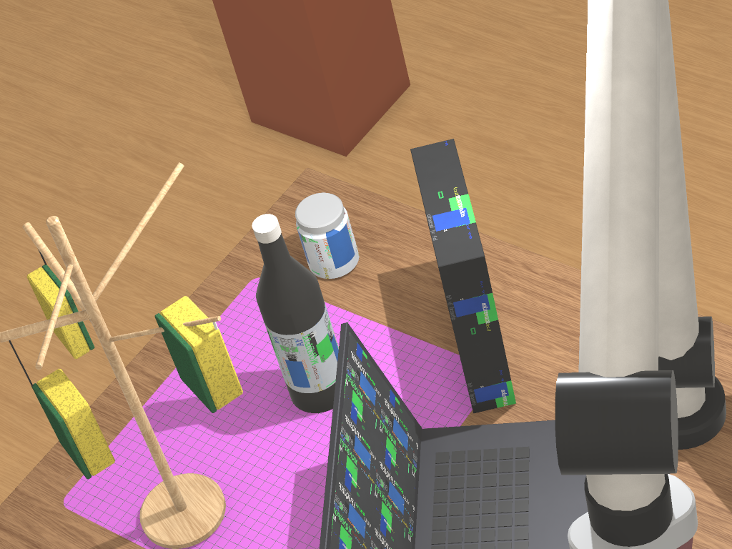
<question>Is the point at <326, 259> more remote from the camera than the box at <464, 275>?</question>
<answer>Yes.</answer>
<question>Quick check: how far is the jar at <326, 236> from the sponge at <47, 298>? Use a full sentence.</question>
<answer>The 3D distance between the jar at <326, 236> and the sponge at <47, 298> comes to 0.47 m.</answer>
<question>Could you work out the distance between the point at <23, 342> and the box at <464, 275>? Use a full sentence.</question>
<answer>A straight line from the point at <23, 342> to the box at <464, 275> would be 1.78 m long.</answer>
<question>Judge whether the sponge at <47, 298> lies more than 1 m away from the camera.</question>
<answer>Yes.</answer>
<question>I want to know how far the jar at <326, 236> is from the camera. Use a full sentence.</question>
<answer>Looking through the camera, the jar at <326, 236> is about 2.40 m away.</answer>
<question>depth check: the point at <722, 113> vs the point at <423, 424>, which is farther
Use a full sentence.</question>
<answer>Between the point at <722, 113> and the point at <423, 424>, the greater distance from the camera belongs to the point at <722, 113>.</answer>
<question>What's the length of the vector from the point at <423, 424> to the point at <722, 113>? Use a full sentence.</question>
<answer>Measured in 3D, the distance from the point at <423, 424> to the point at <722, 113> is 1.68 m.</answer>
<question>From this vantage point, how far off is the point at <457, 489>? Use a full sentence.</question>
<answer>The estimated depth of the point at <457, 489> from the camera is 2.18 m.</answer>
